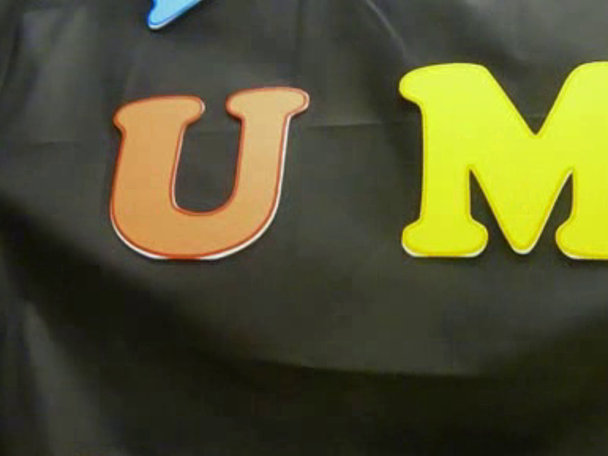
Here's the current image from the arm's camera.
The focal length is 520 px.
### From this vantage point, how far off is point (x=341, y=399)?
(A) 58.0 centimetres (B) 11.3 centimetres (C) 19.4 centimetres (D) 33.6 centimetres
A

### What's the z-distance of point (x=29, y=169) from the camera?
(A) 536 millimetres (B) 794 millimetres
B

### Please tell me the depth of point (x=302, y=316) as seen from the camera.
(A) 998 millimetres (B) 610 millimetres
B

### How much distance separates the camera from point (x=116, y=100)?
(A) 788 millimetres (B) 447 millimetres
A

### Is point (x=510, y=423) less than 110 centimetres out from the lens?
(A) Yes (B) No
A

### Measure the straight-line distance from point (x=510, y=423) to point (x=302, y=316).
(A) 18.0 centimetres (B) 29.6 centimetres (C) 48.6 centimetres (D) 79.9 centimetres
B

